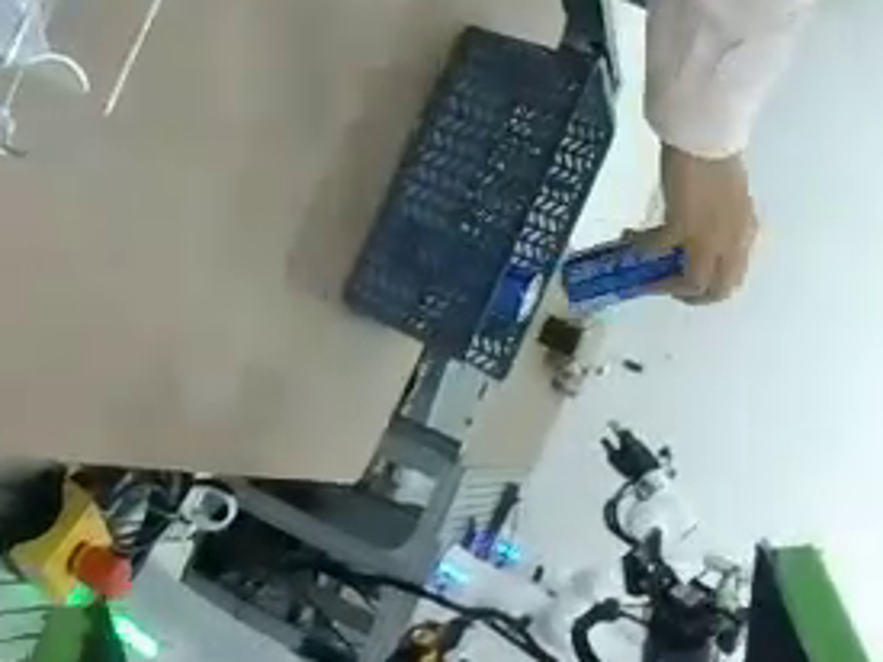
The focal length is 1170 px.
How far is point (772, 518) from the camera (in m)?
4.106
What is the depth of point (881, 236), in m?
4.284
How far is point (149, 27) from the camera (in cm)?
59.1
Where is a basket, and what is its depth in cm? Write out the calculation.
Position in the image: (499, 165)
Edge pixels: (423, 341), (550, 49)
Size in pixels = √((550 - 423)² + (341 - 49)²) = 318 px
Physical size ≈ 27.0 cm
Depth = focal length · physical size / size in pixels = 1170 · 27.0 / 318 = 99.3 cm
